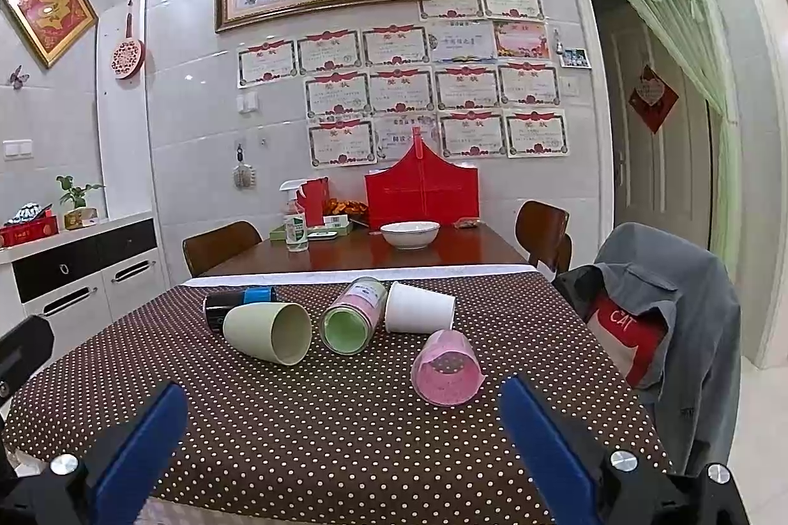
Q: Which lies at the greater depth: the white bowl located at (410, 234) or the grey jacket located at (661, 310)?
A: white bowl
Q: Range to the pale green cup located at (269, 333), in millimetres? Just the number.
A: 457
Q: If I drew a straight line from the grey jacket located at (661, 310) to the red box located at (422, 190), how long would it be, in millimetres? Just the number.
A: 994
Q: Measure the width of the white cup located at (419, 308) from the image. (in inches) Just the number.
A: 2.4
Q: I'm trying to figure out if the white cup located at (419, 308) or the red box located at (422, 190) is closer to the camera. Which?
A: white cup
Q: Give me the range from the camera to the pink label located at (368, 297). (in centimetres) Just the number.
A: 53.4
